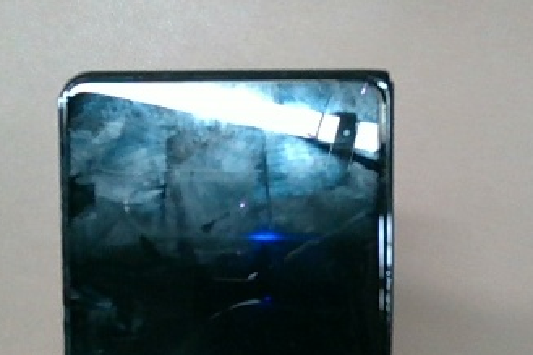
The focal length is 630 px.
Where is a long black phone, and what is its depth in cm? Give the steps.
Location: (229, 196)
Edge pixels: (67, 346), (389, 346)
Size in pixels = 389 - 67 = 322 px
Real size: about 7.1 cm
Depth = focal length * real size / size in pixels = 630 * 7.1 / 322 = 13.9 cm
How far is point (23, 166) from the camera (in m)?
0.295
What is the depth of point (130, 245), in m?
0.136
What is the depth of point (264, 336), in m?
0.136
